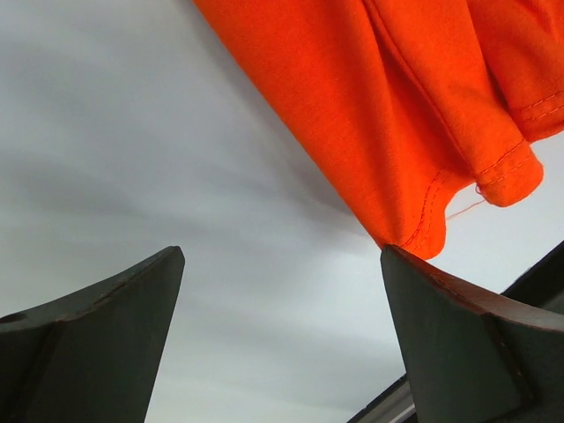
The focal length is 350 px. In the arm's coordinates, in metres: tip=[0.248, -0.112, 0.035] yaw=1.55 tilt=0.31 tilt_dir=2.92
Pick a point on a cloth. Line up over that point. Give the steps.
Cloth: at (416, 101)
Where the gripper would land: (277, 220)
Error right in the image ≈ 0.054 m
Error up in the image ≈ 0.060 m
Image right, in the arm's axes = (cos(yaw), sin(yaw)) = (cos(1.55), sin(1.55)) = (0.021, 1.000)
Image up, in the arm's axes = (-sin(yaw), cos(yaw)) = (-1.000, 0.021)
Move = error right * image right + error up * image up = 0.054 * (0.021, 1.000) + 0.060 * (-1.000, 0.021) = (-0.059, 0.055) m
Target = tip + move = (0.248, -0.112) + (-0.059, 0.055) = (0.189, -0.057) m
Length of the move = sqrt((-0.059)^2 + 0.055^2) = 0.081 m
Already lined up (within 0.02 m)? 0.081 >= 0.02, so no
